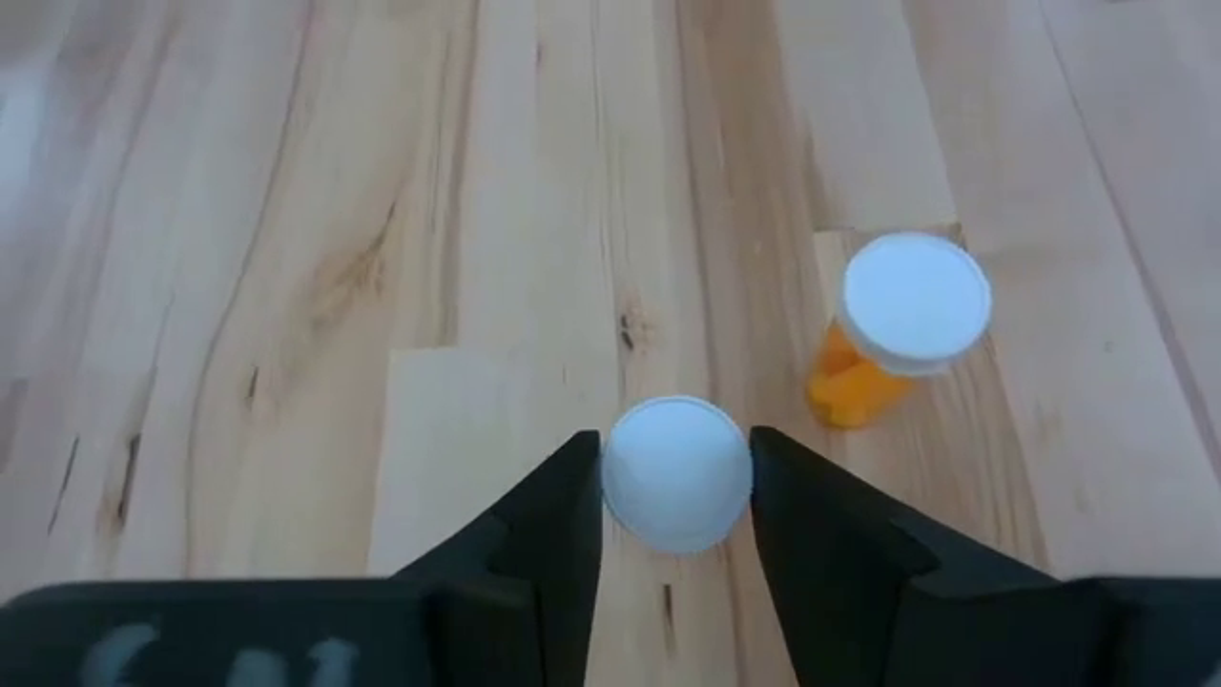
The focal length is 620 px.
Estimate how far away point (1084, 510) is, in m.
0.150
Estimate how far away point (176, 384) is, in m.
0.196
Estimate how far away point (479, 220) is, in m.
0.204
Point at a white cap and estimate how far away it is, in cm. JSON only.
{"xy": [676, 451], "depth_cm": 10.4}
